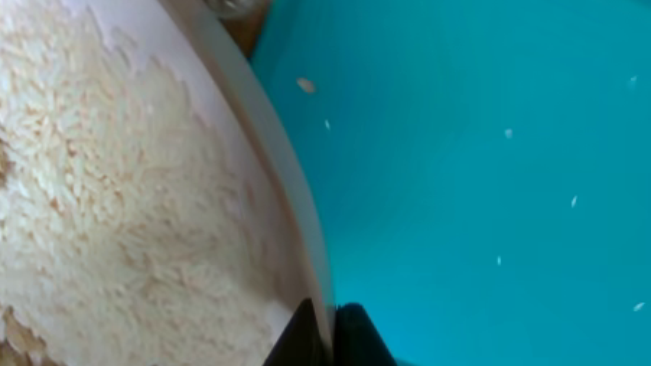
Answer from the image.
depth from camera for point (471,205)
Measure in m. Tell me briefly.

Point (471,205) has a depth from the camera of 0.303 m.

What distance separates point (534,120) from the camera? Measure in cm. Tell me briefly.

Seen from the camera, point (534,120) lies at a depth of 28.9 cm.

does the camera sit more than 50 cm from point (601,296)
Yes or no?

No

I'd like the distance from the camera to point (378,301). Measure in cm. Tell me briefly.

From where the picture was taken, point (378,301) is about 32.1 cm away.

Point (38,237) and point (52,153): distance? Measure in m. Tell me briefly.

The direct distance between point (38,237) and point (52,153) works out to 0.021 m.

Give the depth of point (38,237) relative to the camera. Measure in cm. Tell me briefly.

Looking through the camera, point (38,237) is about 11.0 cm away.

